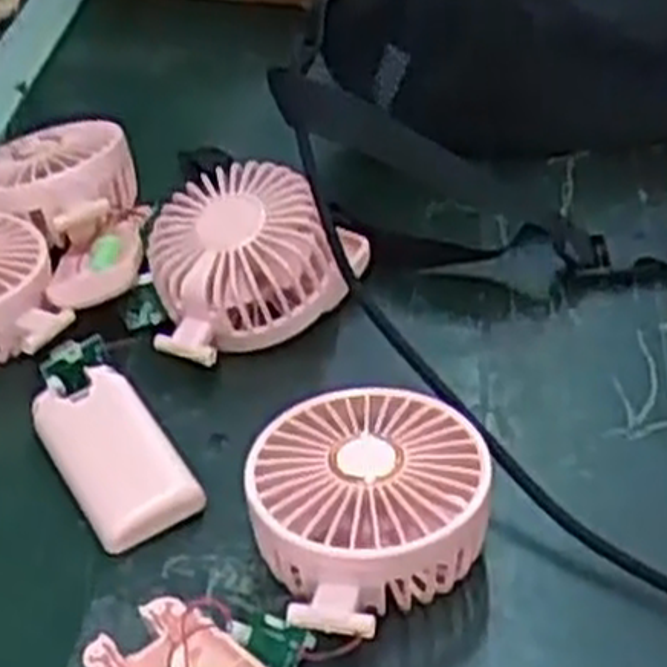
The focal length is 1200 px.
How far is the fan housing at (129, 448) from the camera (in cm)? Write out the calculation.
Edges: (50, 377), (146, 541)
Real size ≈ 7.7 cm
Size in pixels = √((146 − 50)² + (541 − 377)²) = 190 px
Distance = focal length × real size / size in pixels = 1200 × 7.7 / 190 = 48.6 cm
